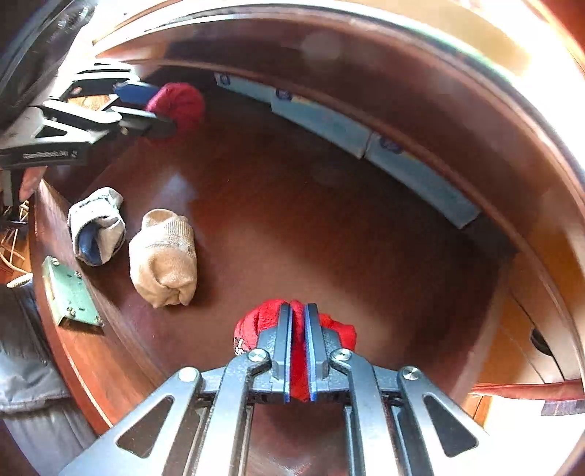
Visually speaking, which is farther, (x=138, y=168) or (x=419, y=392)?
(x=138, y=168)

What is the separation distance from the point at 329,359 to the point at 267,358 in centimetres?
2.2

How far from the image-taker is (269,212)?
0.20 meters

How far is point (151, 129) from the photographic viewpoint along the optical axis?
0.476 ft

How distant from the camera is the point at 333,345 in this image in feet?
0.29

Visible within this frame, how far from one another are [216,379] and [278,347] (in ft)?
0.09

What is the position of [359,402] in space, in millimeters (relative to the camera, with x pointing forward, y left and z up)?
(51, -18, -41)

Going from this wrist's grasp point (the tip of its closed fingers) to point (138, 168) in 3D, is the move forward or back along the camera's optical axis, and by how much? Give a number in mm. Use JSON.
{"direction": "forward", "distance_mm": 92}

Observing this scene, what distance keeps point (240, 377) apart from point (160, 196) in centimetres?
21.7

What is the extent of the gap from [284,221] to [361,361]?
0.479 feet

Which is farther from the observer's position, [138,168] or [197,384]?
[138,168]

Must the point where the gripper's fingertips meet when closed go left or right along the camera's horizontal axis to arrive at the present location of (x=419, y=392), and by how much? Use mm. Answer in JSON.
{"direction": "right", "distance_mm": 37}

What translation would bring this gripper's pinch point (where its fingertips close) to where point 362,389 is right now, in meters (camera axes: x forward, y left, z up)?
(-0.073, -0.019, -0.004)

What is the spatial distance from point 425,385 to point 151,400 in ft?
0.28

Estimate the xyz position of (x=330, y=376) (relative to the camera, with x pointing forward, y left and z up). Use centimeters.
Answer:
(6.7, -1.2, -4.2)

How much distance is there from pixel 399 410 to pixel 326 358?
3.4cm

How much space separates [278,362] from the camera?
72 mm

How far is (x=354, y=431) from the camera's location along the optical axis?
4.5cm

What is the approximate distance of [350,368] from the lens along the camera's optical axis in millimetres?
67

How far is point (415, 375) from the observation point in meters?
0.06

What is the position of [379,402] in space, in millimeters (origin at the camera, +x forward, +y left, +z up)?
(50, -23, -42)

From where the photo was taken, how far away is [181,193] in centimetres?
20.7

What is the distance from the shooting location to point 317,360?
0.233 ft

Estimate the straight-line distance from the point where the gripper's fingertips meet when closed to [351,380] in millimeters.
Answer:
70
